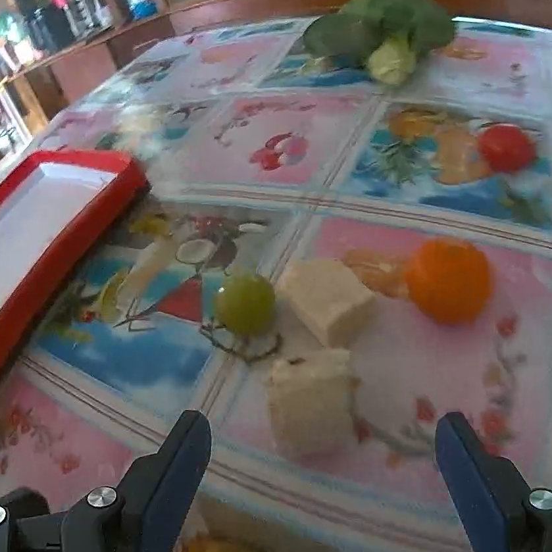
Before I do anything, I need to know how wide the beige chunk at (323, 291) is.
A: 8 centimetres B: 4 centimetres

B

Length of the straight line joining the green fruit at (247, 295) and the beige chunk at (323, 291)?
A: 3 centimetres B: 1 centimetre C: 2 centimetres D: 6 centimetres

A

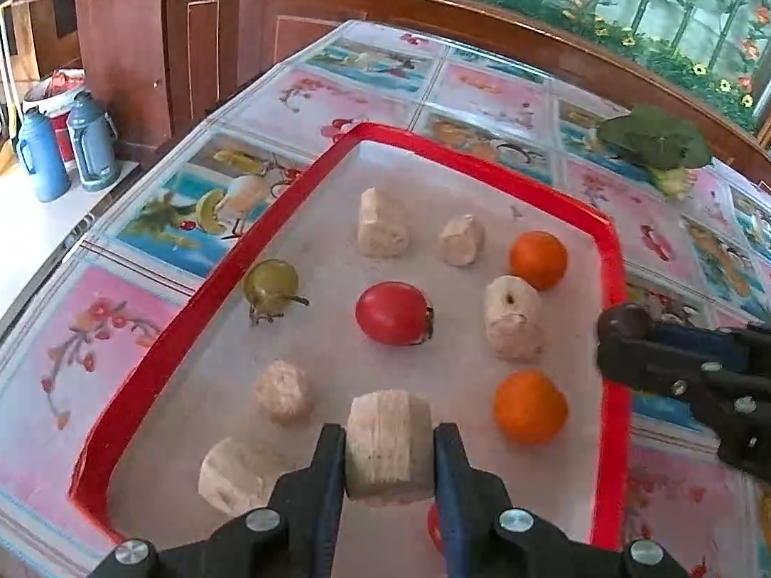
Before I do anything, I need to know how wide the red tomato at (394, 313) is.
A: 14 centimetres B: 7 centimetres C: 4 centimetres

C

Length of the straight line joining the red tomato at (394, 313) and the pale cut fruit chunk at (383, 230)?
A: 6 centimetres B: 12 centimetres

A

